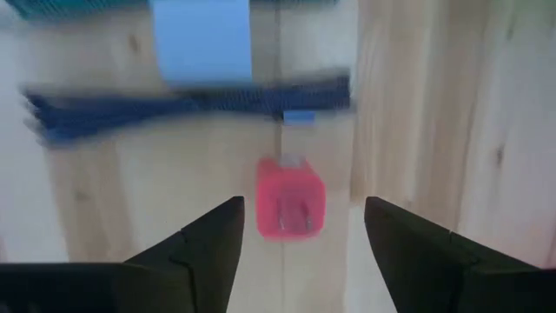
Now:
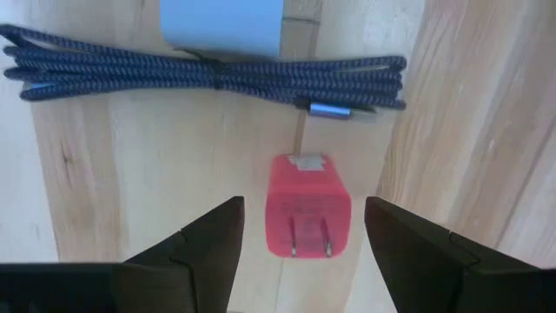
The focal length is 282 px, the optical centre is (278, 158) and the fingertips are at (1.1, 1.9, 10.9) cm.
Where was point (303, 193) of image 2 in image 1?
[285, 184]
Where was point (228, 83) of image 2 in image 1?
[215, 108]
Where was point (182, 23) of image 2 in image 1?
[177, 68]
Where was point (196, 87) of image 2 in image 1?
[189, 116]
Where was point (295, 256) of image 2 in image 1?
[283, 236]
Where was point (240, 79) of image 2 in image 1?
[224, 105]
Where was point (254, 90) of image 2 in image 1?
[237, 111]
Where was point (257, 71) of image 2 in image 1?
[237, 97]
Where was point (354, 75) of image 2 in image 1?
[312, 87]
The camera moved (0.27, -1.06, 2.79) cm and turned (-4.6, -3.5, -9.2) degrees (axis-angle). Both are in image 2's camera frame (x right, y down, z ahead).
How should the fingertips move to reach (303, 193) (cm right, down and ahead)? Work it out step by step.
In image 1: (285, 184)
Lens distortion: small
Corrected for the turn = (285, 184) rotated by (4.6, 3.5, 9.2) degrees = (300, 164)
Parallax in y = 164 - 193 = -29 px
Pixels from centre = 164 - 158 = 6 px
Depth = (focal length · move down - pixels from centre · move ahead) / parallax = (282 · (-1.06) - 6 · 2.79) / (-29) = (-298.92 - 16.74) / (-29) = -315.66 / (-29) = 10.9 cm
Right of the camera = (x - centre x) · depth / focal length = (303 - 278) · 10.9 / 282 = 1.0 cm
Down from the camera = (y - centre y) · depth / focal length = (193 - 158) · 10.9 / 282 = 1.4 cm
From the fingertips = (right, down, depth) - fingertips = (1.0, 1.4, 10.9) - (1.1, 1.9, 10.9) = (-0.1, -0.5, 0.0) cm
If I closed now, would that point be between the fingertips? yes
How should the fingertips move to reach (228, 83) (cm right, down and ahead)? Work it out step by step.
In image 1: (215, 108)
Lens distortion: small, but the parallax is too slight for a reliable depth
Depth ≈ 11.5 cm
Right of the camera = (x - centre x) · depth / focal length = (228 - 278) · 11.5 / 282 = -2.0 cm
Down from the camera = (y - centre y) · depth / focal length = (83 - 158) · 11.5 / 282 = -3.1 cm
From the fingertips = (right, down, depth) - fingertips = (-2.0, -3.1, 11.5) - (1.1, 1.9, 10.9) = (-3.1, -5.0, 0.6) cm
If I closed now, would that point be between the fingertips? no
